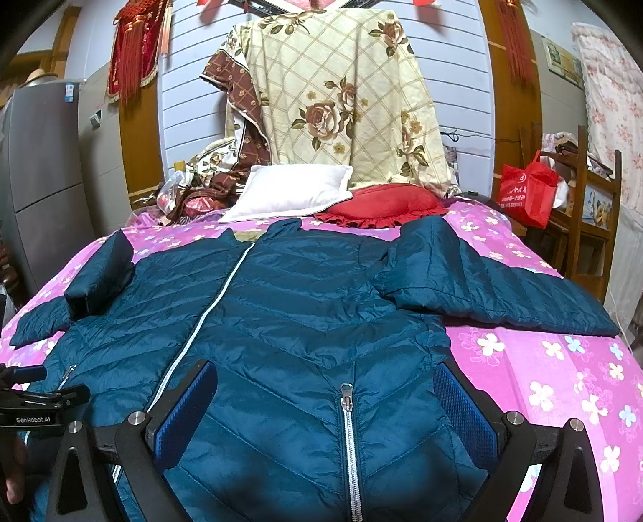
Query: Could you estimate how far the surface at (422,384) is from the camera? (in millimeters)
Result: 184 millimeters
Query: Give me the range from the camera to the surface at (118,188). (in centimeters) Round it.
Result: 124 centimeters
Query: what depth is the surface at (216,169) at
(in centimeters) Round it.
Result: 98 centimeters
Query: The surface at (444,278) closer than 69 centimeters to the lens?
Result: yes
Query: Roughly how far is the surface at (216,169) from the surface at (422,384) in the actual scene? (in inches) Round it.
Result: 43 inches
